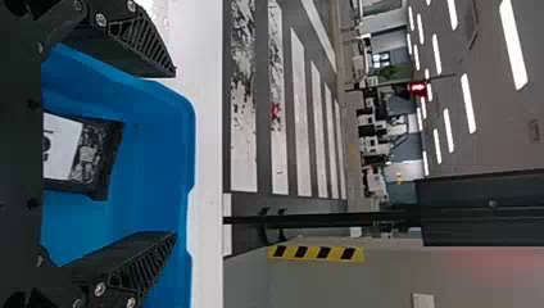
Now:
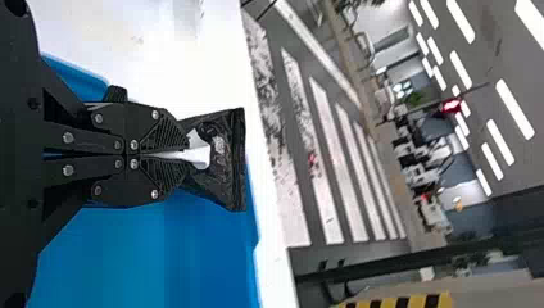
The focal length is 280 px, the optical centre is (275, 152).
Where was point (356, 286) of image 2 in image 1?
[290, 233]
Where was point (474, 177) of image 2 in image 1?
[419, 157]
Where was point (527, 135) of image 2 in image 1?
[472, 129]
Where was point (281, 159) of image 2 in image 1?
[244, 107]
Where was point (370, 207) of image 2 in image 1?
[320, 167]
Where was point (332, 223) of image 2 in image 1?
[281, 176]
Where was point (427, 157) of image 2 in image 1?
[385, 131]
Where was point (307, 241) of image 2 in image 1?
[254, 188]
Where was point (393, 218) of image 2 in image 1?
[338, 181]
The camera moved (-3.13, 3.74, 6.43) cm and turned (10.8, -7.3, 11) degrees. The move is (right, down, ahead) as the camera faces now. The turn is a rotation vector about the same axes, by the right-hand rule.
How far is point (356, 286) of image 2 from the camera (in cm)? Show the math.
Match in image 1: (290, 233)
Lens distortion: small
Corrected for the turn = (290, 233) rotated by (-10.8, 7.3, -11) degrees = (351, 288)
Parallax in x = 351 - 356 = -5 px, too small to triangulate
Depth by eye ~ 253.8 cm
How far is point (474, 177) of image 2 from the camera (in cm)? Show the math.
Match in image 1: (419, 157)
Lens distortion: small
Corrected for the turn = (419, 157) rotated by (-10.8, 7.3, -11) degrees = (473, 179)
Parallax in y = 179 - 177 = 2 px, too small to triangulate
Depth by eye ~ 626.8 cm
